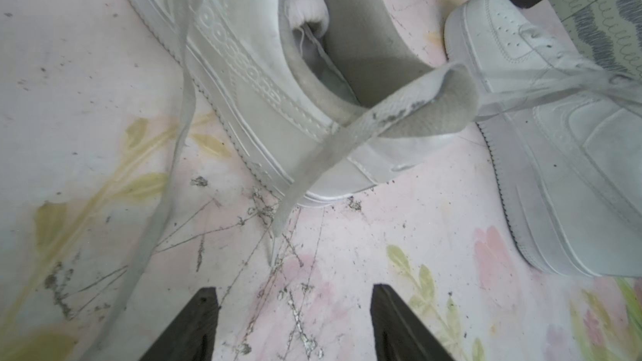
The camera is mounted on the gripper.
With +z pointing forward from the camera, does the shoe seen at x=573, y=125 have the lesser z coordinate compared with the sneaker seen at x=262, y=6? no
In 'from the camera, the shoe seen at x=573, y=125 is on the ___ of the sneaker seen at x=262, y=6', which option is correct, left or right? right
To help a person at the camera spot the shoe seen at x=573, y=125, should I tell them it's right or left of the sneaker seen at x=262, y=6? right
